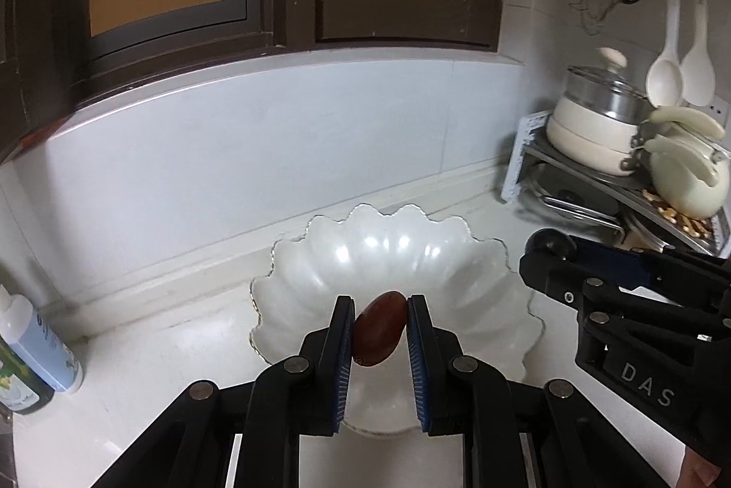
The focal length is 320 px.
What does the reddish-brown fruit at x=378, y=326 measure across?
0.017 meters
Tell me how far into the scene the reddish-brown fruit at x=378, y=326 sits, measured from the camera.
0.108 meters
